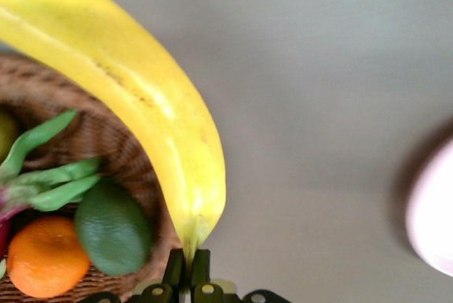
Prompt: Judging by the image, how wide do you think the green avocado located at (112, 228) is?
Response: Approx. 2.2 in

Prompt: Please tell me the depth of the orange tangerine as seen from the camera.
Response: Approx. 10.3 in

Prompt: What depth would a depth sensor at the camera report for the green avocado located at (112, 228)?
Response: Approx. 9.7 in

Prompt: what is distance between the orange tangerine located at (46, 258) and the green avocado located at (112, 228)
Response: Approx. 2.8 in

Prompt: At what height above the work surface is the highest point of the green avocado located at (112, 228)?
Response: Approx. 3.1 in

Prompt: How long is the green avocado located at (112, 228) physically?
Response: Approx. 3.1 in

